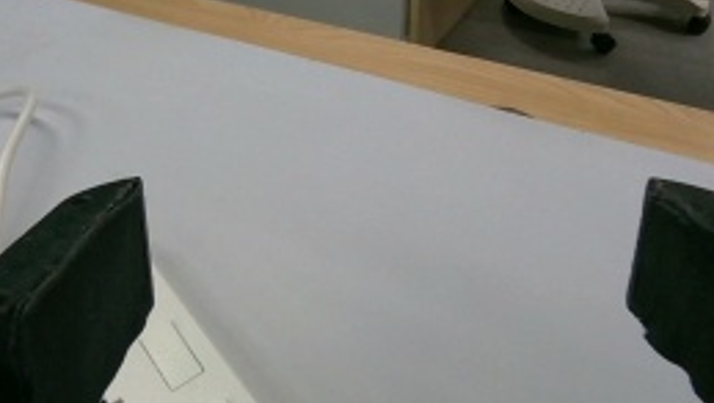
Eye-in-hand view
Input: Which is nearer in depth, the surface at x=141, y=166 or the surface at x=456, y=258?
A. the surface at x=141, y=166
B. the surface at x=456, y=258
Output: B.
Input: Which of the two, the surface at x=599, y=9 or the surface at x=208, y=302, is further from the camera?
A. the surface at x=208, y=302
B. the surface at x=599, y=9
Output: B.
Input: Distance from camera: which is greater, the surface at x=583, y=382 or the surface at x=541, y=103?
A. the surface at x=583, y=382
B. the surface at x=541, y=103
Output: B.
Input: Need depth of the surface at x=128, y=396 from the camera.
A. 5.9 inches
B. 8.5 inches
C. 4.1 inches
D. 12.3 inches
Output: B.
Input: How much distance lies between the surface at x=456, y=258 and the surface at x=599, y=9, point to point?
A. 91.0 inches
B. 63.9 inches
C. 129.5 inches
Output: B.
